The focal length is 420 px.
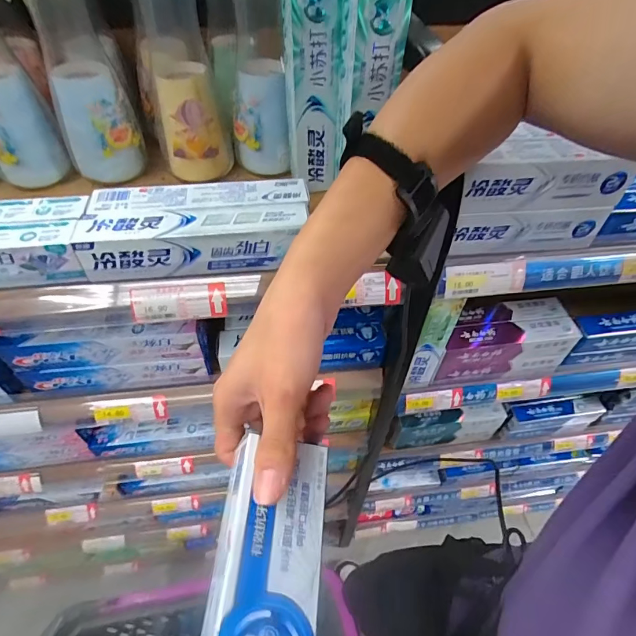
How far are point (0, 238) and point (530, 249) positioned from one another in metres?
0.55

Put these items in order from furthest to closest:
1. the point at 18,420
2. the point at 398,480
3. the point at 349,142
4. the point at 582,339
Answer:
the point at 398,480, the point at 582,339, the point at 18,420, the point at 349,142

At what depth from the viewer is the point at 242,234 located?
406 mm

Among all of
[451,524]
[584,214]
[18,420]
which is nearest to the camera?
[584,214]

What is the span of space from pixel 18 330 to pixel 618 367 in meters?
0.86

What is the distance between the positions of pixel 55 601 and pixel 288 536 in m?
1.59

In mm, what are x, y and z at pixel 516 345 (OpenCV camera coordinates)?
(294, 41, 623)

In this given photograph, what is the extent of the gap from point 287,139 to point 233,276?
0.20 metres

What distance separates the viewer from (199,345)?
52.1 cm

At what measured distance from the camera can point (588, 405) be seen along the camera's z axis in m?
0.87

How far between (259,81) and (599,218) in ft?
1.34

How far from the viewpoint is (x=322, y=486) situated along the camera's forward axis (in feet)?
0.84

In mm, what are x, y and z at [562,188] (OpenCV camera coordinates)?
(244, -130, 415)

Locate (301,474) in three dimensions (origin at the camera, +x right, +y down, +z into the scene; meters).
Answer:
(-0.010, 0.093, 0.252)

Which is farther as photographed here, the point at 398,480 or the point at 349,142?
the point at 398,480

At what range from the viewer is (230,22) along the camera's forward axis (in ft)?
1.73

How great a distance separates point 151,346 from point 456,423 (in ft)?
2.00

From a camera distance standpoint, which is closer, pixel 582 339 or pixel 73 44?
pixel 73 44

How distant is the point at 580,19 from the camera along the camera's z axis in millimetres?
276

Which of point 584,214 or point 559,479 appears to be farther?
point 559,479

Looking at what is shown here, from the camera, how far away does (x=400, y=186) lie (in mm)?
284

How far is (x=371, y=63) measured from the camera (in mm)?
393

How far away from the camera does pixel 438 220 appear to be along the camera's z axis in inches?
13.46
